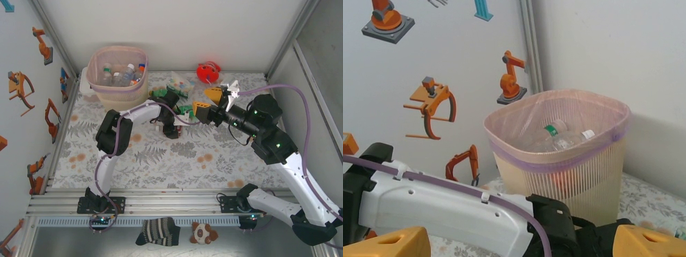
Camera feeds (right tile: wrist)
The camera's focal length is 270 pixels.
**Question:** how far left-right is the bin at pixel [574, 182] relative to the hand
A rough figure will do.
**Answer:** Right: 0.09 metres

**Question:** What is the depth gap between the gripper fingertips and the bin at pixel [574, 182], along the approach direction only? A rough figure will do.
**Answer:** 0.31 metres

